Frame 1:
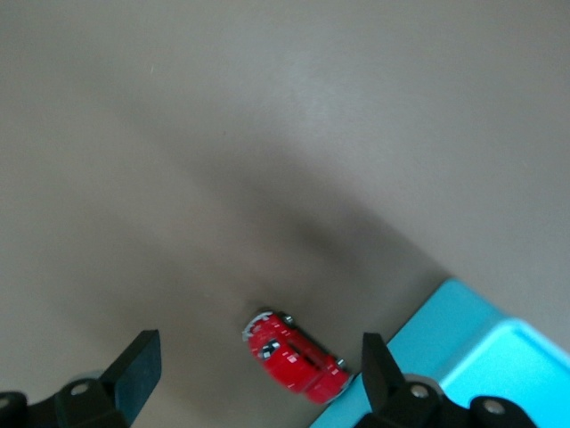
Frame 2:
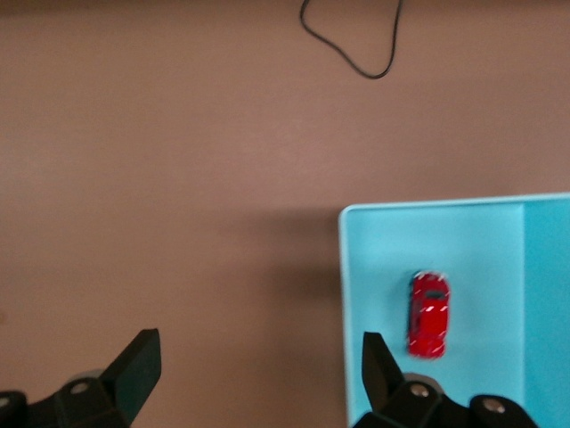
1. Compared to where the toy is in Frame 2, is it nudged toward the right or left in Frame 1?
left
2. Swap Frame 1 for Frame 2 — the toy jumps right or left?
right
